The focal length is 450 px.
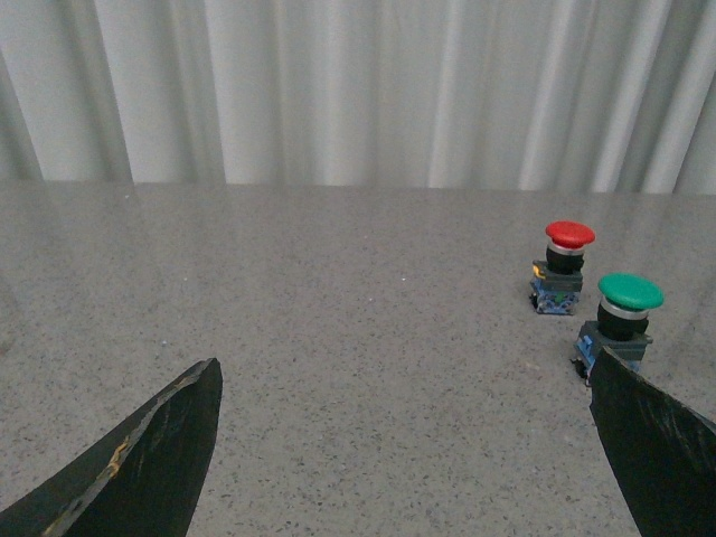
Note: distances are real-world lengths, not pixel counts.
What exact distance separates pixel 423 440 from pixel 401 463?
0.88 inches

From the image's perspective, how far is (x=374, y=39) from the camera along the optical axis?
61.1cm

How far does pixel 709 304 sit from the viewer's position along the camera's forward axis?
0.404 metres

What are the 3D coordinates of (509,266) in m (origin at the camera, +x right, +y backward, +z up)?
(0.157, -0.462, 0.009)

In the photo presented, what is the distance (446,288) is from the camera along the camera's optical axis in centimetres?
42.5

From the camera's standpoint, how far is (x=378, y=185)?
2.312ft

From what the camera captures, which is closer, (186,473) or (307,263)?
(186,473)

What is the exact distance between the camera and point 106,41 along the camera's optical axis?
23.72 inches

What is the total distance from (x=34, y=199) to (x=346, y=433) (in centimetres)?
62.5

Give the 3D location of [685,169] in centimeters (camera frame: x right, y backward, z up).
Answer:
(49.6, -67.0, 16.0)

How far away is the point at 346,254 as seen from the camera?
48.6 centimetres

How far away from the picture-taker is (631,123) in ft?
2.083

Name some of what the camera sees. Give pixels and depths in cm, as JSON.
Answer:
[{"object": "green-capped button", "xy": [629, 293], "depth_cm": 28.3}]

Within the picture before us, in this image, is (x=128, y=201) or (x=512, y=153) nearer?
(x=128, y=201)

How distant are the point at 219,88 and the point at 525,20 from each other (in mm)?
428

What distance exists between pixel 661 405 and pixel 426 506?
18.1 cm

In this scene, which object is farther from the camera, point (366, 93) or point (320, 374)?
point (366, 93)

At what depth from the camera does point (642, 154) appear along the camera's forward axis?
66.9 centimetres
